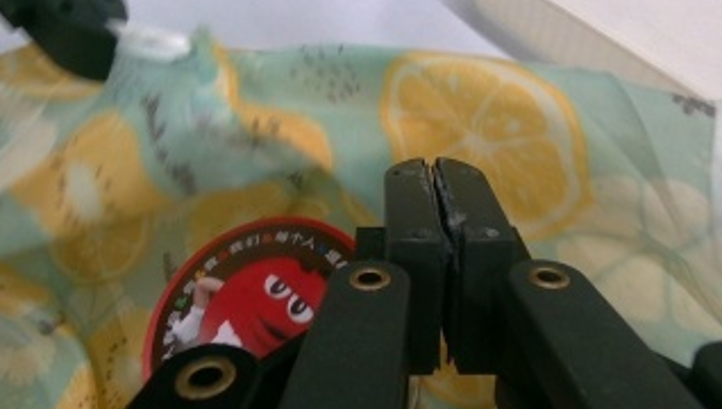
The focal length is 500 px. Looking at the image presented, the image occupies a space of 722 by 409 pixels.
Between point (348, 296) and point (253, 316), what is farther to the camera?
point (253, 316)

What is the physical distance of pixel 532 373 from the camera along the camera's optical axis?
6.5 cm

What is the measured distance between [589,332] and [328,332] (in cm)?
3.2

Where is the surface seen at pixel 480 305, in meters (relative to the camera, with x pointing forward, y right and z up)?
(0.079, 0.019, -0.016)

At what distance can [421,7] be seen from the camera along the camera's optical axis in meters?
0.285

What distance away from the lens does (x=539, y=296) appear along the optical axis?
2.65 inches

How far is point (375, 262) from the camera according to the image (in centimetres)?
7.6

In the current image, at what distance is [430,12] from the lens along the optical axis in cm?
28.2

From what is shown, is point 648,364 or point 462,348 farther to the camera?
point 462,348

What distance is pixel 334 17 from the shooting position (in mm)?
294

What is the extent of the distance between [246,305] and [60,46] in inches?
3.10

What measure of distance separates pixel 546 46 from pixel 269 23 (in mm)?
165

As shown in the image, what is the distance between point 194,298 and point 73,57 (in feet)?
0.220

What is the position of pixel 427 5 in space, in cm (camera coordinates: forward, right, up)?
(28.5, 4.0, 11.7)

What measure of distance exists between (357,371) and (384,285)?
0.017 metres

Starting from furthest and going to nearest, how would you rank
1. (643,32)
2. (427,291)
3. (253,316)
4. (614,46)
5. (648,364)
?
1. (643,32)
2. (614,46)
3. (253,316)
4. (427,291)
5. (648,364)

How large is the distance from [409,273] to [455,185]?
0.086 ft

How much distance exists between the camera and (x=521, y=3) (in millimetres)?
237

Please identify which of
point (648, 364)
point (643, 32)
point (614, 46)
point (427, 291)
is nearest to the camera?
point (648, 364)

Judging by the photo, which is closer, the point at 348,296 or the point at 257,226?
the point at 348,296

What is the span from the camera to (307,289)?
0.363 ft

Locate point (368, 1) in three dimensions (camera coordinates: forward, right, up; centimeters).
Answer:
(29.6, 0.5, 12.4)

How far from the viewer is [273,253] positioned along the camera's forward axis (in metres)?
0.121
